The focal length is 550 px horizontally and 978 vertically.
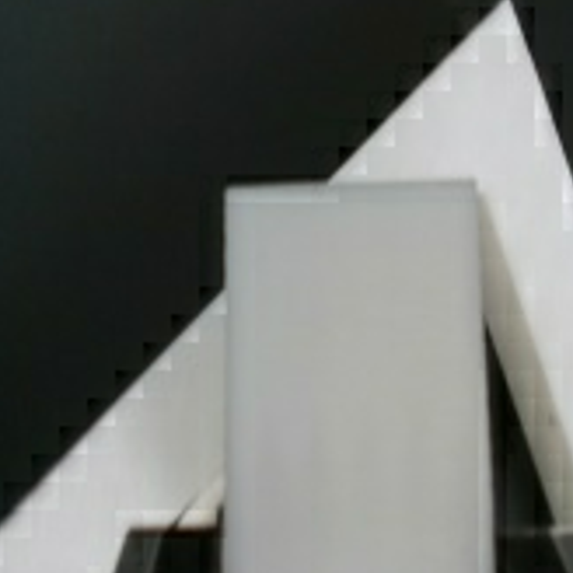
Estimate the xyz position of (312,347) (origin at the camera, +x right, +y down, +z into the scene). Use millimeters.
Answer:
(5, 7, 107)

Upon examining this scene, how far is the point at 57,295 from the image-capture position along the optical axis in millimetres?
163

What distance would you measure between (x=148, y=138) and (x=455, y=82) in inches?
3.43

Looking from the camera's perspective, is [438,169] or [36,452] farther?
[36,452]

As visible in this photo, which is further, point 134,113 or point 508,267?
point 134,113

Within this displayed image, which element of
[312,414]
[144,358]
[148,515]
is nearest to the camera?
[312,414]

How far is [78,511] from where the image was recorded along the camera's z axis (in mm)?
134

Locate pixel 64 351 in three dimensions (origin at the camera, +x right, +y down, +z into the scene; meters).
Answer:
(-0.064, 0.010, 0.163)

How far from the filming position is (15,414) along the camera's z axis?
0.163m

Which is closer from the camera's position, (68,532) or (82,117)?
(68,532)

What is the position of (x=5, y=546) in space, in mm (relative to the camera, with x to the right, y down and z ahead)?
(-66, 34, 134)

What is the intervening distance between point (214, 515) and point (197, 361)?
21 millimetres

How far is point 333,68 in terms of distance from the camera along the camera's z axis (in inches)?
6.42

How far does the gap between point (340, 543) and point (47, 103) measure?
0.376 feet

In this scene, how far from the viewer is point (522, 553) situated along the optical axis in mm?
106

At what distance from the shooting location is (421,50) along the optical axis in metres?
0.163

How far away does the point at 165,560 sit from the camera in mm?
110

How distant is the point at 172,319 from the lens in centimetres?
16.3

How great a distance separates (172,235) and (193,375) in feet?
0.126

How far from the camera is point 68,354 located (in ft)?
0.536

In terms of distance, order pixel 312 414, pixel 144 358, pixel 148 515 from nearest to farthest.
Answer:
pixel 312 414 < pixel 148 515 < pixel 144 358

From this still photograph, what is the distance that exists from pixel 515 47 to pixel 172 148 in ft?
0.312

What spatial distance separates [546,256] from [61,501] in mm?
122
